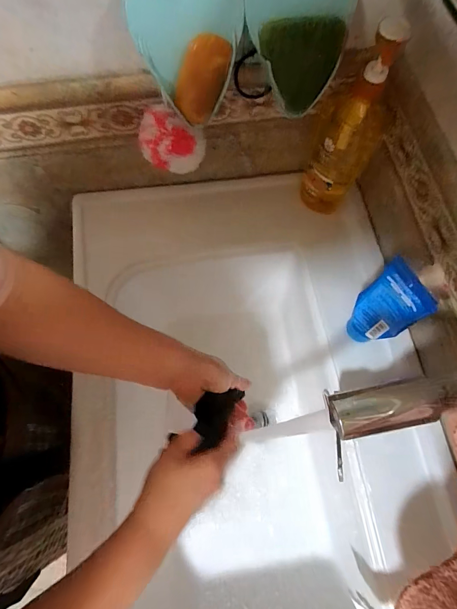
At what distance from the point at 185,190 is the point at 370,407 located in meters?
0.465

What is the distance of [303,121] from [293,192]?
0.113 m

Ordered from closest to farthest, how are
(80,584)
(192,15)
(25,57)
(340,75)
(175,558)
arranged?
(80,584) → (192,15) → (25,57) → (340,75) → (175,558)

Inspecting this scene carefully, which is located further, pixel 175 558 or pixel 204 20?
pixel 175 558

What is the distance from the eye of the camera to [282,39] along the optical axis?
304 mm

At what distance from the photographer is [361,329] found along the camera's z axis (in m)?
0.435

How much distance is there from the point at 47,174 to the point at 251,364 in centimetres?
46.7

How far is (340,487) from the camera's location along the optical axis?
50.9cm

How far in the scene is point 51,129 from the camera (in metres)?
0.429

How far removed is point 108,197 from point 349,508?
629 mm

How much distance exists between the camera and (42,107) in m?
0.399

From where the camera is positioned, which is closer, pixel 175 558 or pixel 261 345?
pixel 175 558

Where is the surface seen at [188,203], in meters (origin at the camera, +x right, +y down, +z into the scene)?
(-0.069, -0.176, 0.558)

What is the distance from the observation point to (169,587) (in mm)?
452

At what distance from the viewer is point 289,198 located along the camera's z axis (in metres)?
0.557

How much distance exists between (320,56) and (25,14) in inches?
11.63

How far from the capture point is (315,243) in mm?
580

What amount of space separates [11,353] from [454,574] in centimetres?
44.3

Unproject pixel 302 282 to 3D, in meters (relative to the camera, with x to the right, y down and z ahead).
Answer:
(0.130, -0.039, 0.568)

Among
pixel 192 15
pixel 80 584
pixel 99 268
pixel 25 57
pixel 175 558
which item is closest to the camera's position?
pixel 80 584

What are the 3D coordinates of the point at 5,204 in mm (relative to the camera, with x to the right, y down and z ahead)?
(-377, -170, 545)

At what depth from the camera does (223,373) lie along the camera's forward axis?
0.411 metres

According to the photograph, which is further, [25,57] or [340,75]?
[340,75]
